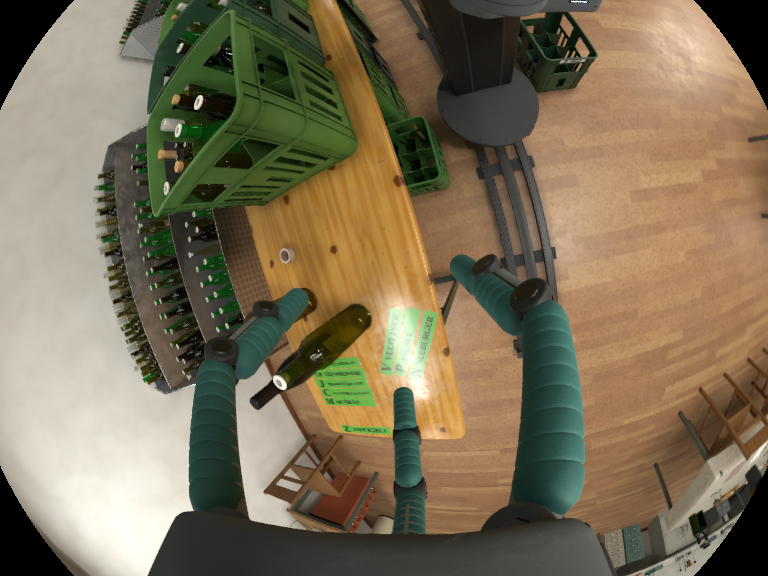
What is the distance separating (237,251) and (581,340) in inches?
75.70

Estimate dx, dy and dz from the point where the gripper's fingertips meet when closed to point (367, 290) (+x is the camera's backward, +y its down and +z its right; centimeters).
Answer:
(-45.1, -2.1, -4.2)

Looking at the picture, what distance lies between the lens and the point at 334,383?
29.61 inches

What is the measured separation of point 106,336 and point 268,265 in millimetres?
1398

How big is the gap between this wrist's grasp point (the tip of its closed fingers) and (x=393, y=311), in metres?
0.44

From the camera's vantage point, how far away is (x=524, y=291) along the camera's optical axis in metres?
0.07

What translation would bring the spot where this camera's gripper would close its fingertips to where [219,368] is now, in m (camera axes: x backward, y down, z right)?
(0.089, 0.002, -0.061)

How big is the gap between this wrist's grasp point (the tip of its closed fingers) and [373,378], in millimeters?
572

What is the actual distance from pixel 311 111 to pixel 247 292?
1.05m

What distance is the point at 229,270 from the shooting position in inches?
43.11

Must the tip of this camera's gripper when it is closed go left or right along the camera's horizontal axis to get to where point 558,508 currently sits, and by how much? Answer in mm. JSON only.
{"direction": "right", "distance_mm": 29}

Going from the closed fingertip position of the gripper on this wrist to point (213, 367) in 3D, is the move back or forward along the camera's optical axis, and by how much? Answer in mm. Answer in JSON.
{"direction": "back", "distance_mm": 90}

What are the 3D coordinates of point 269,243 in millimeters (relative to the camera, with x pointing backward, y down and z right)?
(-694, -131, -338)

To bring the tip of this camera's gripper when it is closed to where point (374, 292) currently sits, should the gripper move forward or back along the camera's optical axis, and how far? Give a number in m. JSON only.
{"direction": "forward", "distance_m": 0.445}

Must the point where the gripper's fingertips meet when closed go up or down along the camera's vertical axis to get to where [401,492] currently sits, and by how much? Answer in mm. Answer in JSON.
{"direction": "down", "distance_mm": 85}

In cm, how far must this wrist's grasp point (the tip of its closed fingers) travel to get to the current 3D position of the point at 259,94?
35.0

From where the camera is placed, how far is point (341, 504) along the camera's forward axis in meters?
1.83

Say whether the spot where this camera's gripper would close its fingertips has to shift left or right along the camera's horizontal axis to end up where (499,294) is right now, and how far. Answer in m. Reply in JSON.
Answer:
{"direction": "right", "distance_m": 0.041}

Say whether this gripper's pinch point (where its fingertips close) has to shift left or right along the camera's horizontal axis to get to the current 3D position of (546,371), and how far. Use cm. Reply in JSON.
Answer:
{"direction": "right", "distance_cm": 3.6}

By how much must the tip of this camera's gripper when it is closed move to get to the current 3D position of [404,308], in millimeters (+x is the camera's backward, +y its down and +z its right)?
(-428, 21, 46)
